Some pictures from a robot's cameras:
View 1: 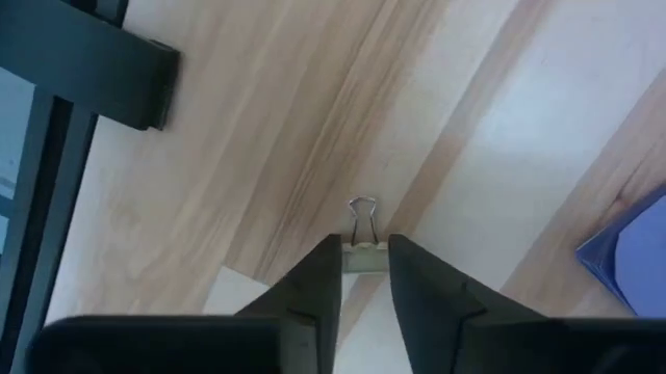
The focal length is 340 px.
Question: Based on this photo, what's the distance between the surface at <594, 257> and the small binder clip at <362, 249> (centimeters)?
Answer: 6.5 cm.

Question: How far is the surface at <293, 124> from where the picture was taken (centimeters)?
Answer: 9.1 cm.

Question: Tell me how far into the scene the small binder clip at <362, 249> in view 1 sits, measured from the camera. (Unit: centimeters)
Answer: 10.0 cm.

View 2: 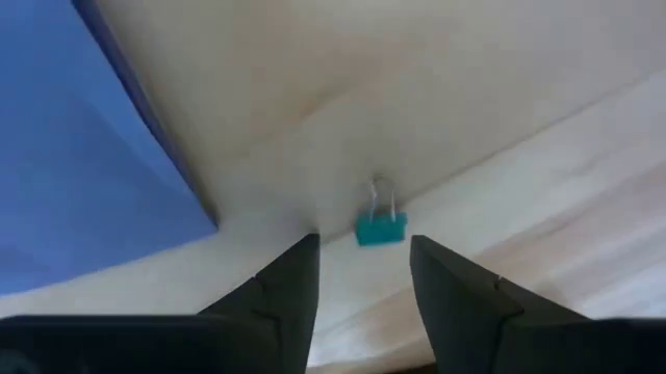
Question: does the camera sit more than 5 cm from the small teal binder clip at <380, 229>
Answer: Yes.

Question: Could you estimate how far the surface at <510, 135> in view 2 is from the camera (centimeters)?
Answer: 10.3 cm.

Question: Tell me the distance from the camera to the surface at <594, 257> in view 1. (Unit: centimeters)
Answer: 9.4 cm.

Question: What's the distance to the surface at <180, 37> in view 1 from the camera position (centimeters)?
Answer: 8.7 cm.

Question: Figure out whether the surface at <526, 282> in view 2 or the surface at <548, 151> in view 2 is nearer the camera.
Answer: The surface at <548, 151> in view 2.

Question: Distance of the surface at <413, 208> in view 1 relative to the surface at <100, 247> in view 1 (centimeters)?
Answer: 9.9 cm.

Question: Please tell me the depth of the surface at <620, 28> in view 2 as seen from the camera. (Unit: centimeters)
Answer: 8.9 cm.

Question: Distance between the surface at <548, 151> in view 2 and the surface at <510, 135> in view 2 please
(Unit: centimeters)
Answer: 1.8 cm.

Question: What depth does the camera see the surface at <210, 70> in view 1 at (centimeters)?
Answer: 8.9 cm.

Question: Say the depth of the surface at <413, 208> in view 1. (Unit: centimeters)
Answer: 9.5 cm.

